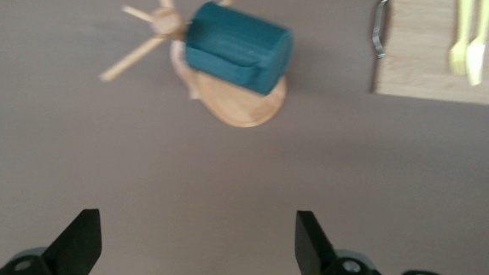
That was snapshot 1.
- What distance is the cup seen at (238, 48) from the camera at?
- 32 centimetres
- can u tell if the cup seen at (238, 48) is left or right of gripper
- Right
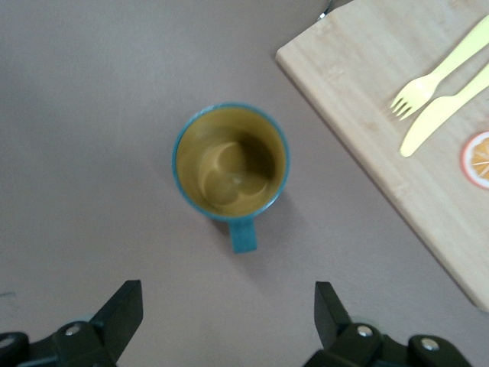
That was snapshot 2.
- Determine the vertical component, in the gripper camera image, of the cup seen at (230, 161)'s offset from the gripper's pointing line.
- 8 centimetres up
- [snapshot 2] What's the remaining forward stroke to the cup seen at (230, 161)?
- 14 centimetres
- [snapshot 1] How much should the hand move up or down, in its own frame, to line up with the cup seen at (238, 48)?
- 10 centimetres up
